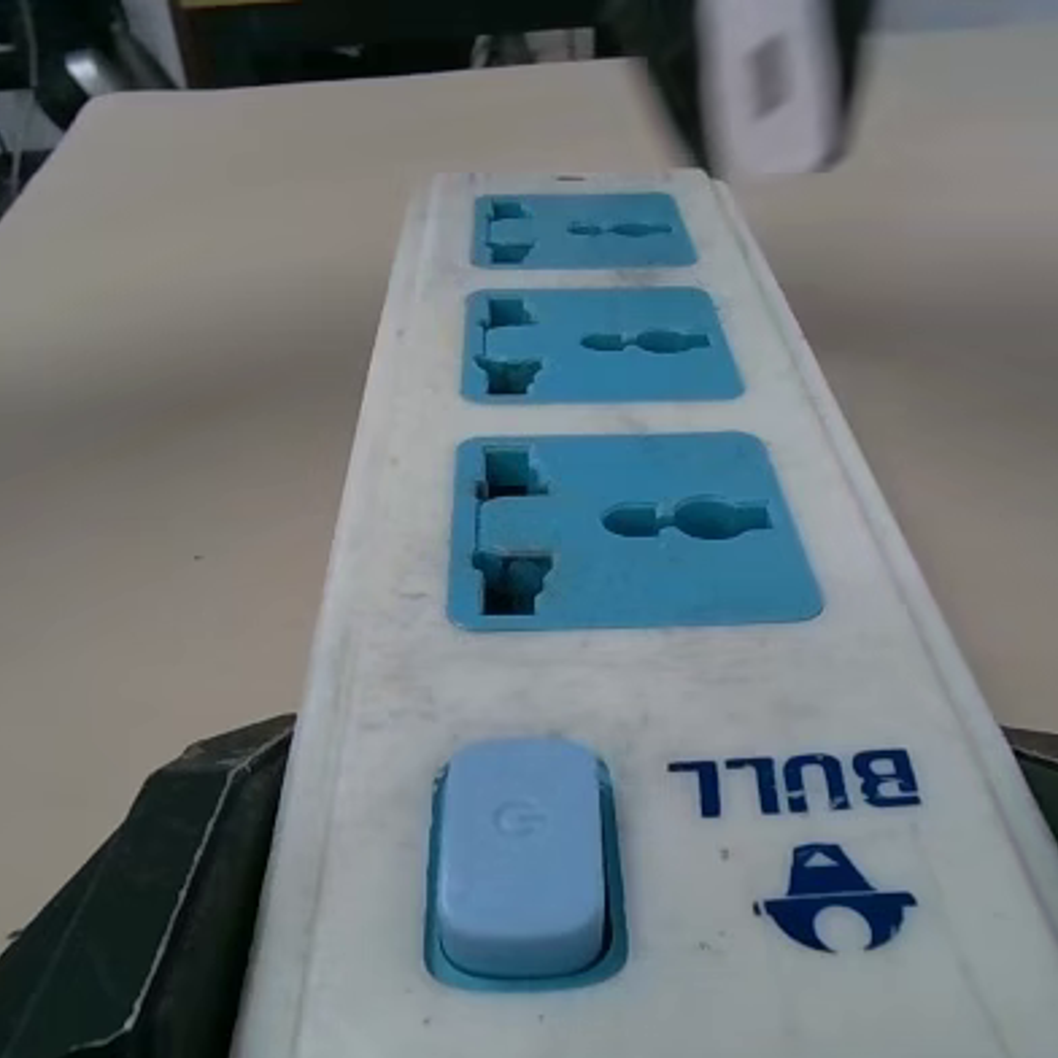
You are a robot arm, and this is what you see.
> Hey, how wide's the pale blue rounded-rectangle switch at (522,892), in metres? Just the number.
0.010
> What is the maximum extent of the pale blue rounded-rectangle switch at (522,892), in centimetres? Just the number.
1.6
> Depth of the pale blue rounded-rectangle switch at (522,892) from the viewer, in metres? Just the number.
0.065
